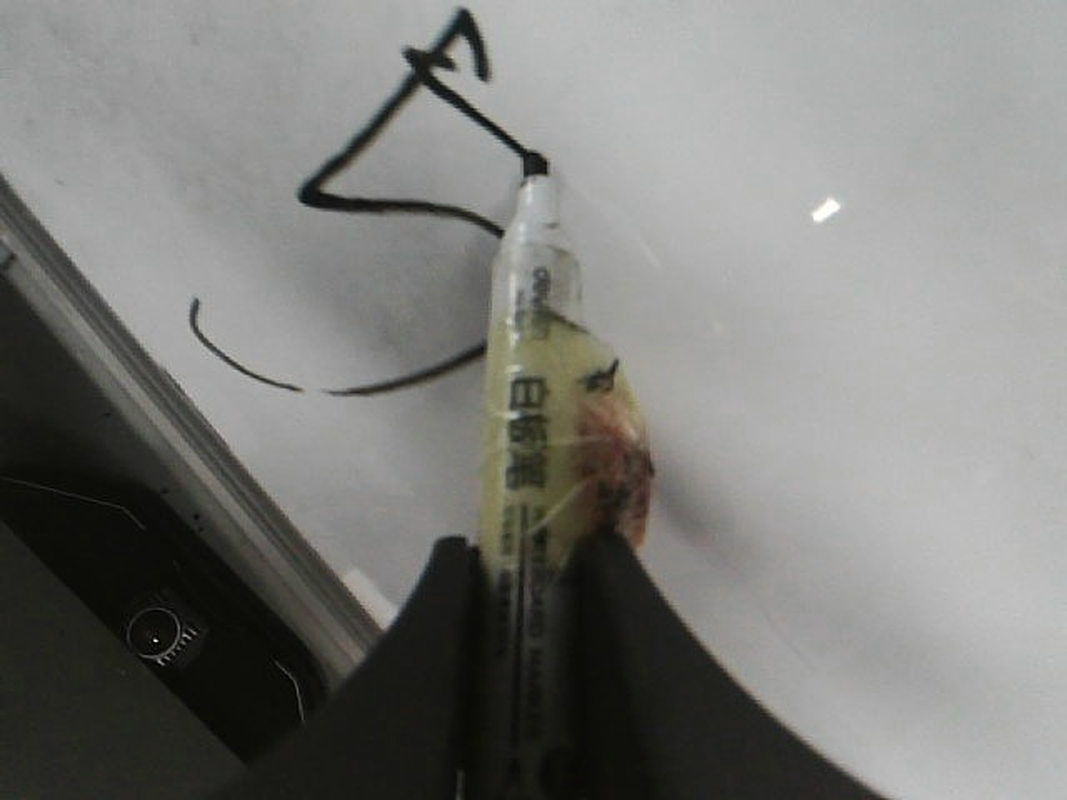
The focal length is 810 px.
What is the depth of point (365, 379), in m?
0.190
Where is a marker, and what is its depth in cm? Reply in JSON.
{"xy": [564, 442], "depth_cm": 12.1}
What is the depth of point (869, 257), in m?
0.138
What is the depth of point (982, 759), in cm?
16.1
